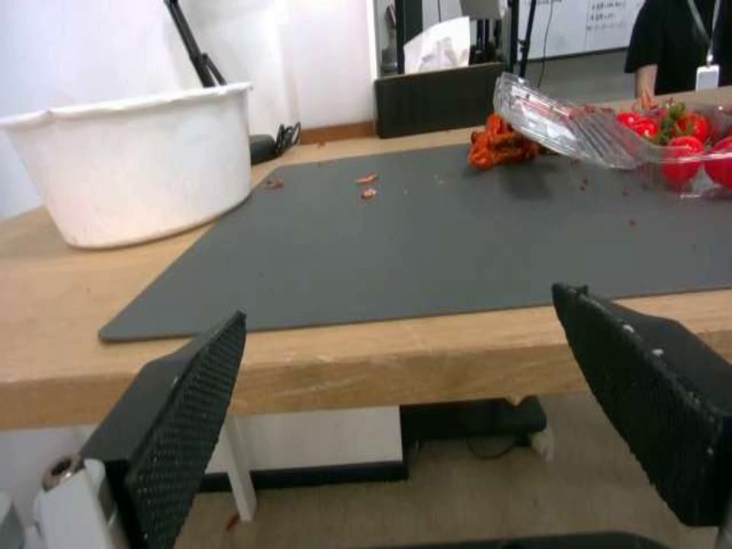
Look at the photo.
the spot at (553, 311) compared to the spot at (725, 222), nearer	The spot at (553, 311).
the spot at (430, 317) or the spot at (699, 377) nearer camera	The spot at (699, 377).
straight-line distance the spot at (430, 317) to the spot at (553, 311)	0.057 metres.
